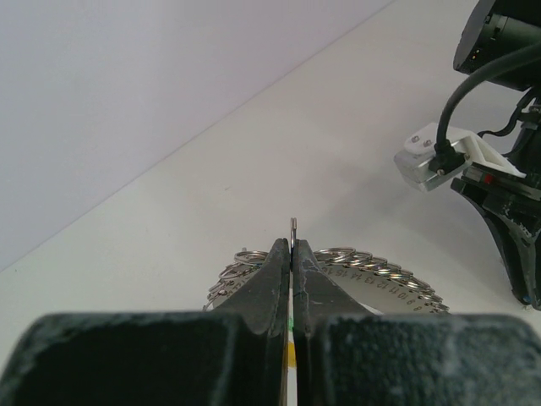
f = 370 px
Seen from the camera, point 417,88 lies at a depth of 55 cm.
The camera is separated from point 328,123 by 57 cm.
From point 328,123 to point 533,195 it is 37 cm.
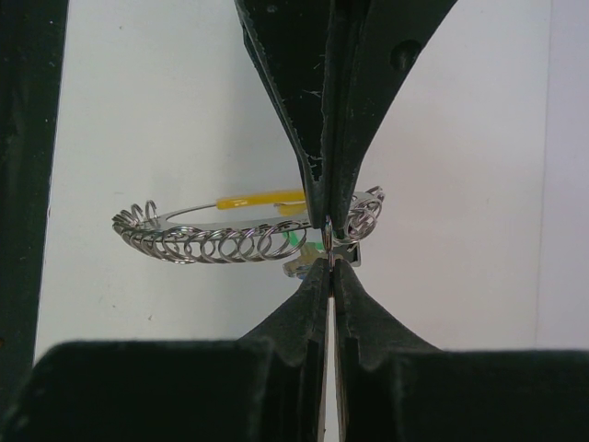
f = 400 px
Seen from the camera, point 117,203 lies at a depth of 30 cm.
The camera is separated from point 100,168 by 29 cm.
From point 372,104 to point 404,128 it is 38 cm.
